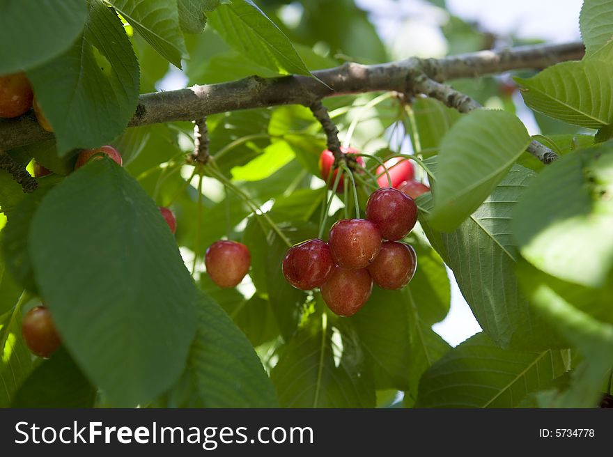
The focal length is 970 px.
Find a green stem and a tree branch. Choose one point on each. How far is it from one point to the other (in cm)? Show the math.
Green stem: at (247, 200), depth ≈ 46.8 cm
Tree branch: at (469, 106), depth ≈ 43.0 cm
Offset in the image plane ≈ 10.8 cm
Depth offset = 46.8 - 43.0 = 3.8 cm
Straight-line distance = sqrt(offset in the image plane^2 + depth offset^2) = sqrt(10.8^2 + 3.8^2) = 11.4 cm
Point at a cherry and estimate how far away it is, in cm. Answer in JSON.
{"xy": [354, 243], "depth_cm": 37.0}
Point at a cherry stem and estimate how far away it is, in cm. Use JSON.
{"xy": [198, 225], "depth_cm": 46.7}
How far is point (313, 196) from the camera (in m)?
0.507
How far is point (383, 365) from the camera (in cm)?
44.9
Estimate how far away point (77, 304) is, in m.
0.291
